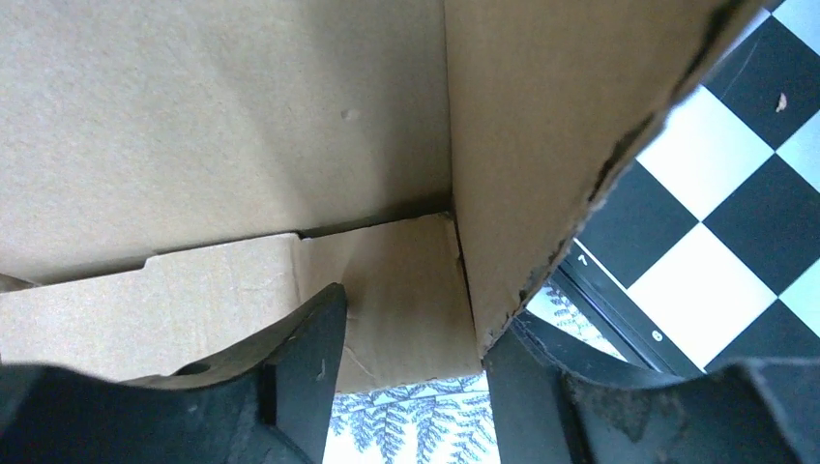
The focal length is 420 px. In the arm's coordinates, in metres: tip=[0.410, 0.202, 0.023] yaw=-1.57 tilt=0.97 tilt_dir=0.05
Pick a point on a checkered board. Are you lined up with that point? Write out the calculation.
Checkered board: pixel (698, 237)
Going straight down, the gripper lands at: (411, 288)
Error right in the picture ≈ 0.099 m
Error up in the picture ≈ 0.018 m
Picture right, in the arm's axes = (cos(yaw), sin(yaw)) = (cos(-1.57), sin(-1.57)) = (0.001, -1.000)
Picture up, in the arm's axes = (-sin(yaw), cos(yaw)) = (1.000, 0.001)
Move = error right × picture right + error up × picture up = 0.099 × (0.001, -1.000) + 0.018 × (1.000, 0.001) = (0.018, -0.099) m
Goal = tip + move = (0.410, 0.202) + (0.018, -0.099) = (0.428, 0.103) m
Length of the move = √(0.018² + (-0.099)²) = 0.101 m
Lined up (within 0.02 m)? 0.101 ≥ 0.02, so no
